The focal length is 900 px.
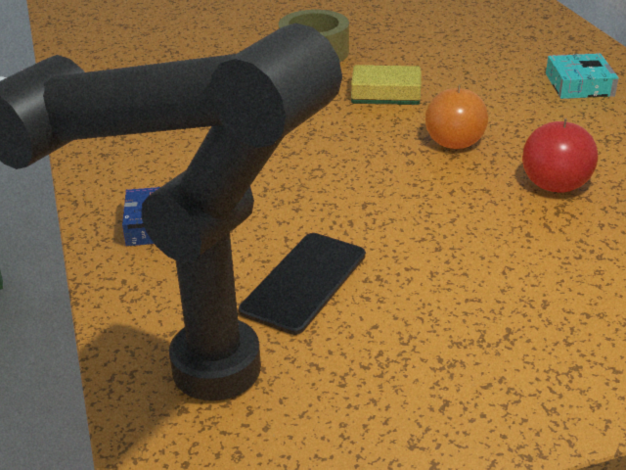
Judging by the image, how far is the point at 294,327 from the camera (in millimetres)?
848

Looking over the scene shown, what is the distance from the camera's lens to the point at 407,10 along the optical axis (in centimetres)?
150.3

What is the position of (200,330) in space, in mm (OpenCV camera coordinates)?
(-95, 80, 755)

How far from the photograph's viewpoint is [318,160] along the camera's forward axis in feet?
3.651

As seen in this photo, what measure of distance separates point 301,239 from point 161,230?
29.0cm

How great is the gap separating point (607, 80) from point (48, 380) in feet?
4.427

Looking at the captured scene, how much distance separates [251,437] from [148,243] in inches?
11.97

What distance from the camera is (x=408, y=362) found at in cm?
81.8

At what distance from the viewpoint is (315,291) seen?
89.1cm

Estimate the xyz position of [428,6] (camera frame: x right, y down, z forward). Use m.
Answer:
(0.196, -0.386, 1.515)

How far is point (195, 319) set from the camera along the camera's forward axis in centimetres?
75.0

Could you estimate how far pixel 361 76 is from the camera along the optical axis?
123.2cm

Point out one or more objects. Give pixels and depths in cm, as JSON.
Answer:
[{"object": "phone", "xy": [302, 283], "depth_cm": 90.2}, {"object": "sponge", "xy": [385, 84], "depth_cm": 121.3}, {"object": "box", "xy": [581, 75], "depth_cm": 122.1}]

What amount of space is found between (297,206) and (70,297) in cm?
27.7

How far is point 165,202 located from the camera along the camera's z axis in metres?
0.674
